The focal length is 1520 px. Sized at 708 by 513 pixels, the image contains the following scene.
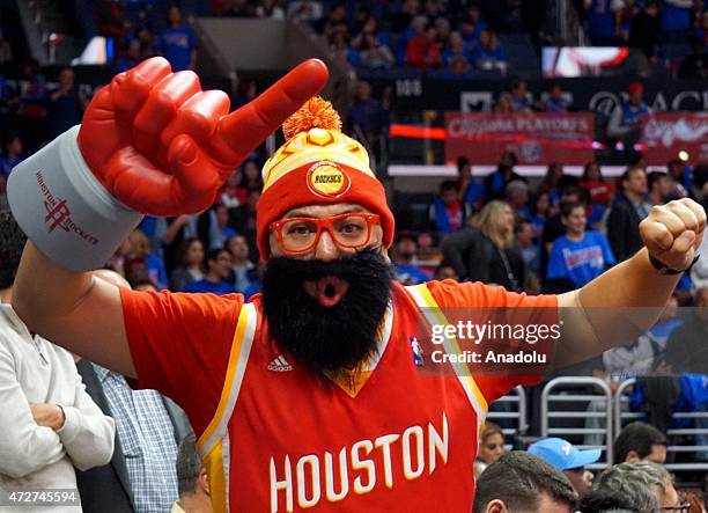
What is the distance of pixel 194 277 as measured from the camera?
11172 mm

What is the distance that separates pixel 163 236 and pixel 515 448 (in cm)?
527

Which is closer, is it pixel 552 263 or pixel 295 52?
pixel 552 263

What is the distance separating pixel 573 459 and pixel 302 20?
15.4m

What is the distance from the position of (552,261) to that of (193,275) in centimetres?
262

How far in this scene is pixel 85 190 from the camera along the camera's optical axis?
292 centimetres

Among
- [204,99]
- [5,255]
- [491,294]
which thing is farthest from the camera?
[5,255]

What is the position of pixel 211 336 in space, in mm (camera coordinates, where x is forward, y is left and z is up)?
(3326, 312, -174)

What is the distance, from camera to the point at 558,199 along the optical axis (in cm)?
1449

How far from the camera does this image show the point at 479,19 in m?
21.3

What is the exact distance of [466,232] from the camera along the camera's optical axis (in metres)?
10.9

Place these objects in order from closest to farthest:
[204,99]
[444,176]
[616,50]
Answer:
[204,99] < [444,176] < [616,50]

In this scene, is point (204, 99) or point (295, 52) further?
point (295, 52)

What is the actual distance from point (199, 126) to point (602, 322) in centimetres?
101

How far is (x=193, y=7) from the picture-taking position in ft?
68.1

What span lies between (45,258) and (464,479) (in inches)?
40.3

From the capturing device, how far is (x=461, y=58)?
19047mm

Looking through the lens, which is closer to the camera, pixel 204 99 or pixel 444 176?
pixel 204 99

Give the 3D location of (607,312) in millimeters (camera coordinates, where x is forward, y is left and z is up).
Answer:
(3232, -538, -118)

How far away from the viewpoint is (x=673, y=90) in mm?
16719

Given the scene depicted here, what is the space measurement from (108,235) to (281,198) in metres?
0.54

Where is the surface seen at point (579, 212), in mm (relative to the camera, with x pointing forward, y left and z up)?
(11055, -1632, 319)

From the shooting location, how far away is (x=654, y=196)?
12570 millimetres
